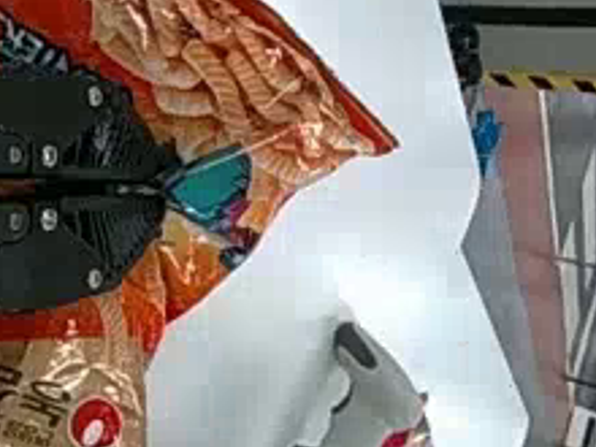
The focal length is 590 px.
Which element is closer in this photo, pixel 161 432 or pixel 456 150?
pixel 161 432

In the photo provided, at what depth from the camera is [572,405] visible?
7067 mm

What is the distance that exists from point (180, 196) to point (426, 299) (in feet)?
1.655

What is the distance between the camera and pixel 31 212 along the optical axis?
0.573 ft

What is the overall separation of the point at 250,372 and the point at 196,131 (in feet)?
0.770

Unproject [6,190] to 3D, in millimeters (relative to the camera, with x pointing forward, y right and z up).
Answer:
(177, -84, 10)

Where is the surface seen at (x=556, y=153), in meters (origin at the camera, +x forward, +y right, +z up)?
(4.498, 2.067, 0.561)

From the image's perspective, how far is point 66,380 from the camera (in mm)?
220

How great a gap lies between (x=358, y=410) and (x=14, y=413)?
31.6cm

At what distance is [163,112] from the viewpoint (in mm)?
230

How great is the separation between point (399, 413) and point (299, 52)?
0.332 meters

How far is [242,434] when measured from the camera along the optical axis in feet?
1.406

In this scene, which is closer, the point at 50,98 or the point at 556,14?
the point at 50,98

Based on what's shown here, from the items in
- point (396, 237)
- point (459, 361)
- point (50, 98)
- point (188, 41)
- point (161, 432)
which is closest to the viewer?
point (50, 98)

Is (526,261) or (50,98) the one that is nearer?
(50,98)

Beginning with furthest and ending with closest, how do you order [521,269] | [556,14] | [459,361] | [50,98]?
[521,269] > [556,14] > [459,361] > [50,98]

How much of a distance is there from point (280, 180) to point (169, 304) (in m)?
0.076

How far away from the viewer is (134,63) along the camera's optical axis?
217 mm

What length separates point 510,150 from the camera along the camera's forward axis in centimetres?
352.2

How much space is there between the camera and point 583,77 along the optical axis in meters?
2.317

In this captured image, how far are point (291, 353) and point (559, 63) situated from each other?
2.268 meters

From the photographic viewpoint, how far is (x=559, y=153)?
4550 millimetres

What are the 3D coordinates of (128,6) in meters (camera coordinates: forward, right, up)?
(0.205, -0.058, 0.075)
